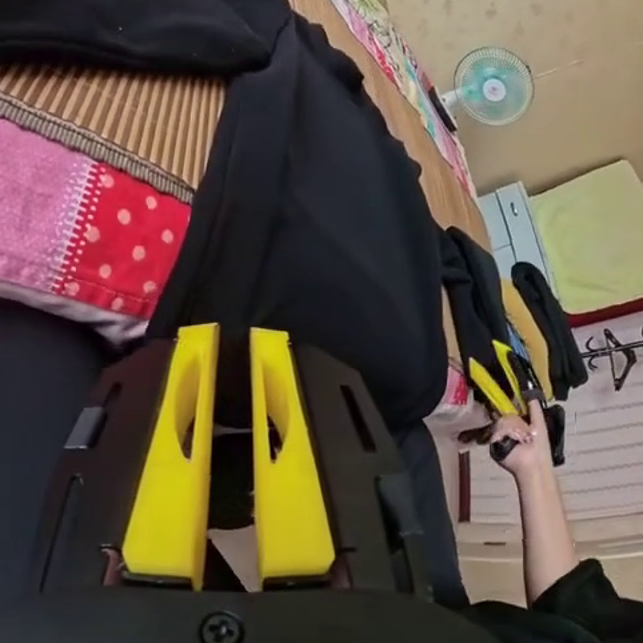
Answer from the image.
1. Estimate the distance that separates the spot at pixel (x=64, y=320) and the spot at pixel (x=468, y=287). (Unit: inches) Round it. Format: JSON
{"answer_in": 32}
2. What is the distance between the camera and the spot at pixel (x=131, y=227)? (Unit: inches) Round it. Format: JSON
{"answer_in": 8}
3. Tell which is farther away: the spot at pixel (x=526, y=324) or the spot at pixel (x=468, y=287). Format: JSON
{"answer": "spot at pixel (x=526, y=324)"}
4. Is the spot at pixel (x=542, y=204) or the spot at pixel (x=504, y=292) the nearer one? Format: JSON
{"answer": "spot at pixel (x=504, y=292)"}
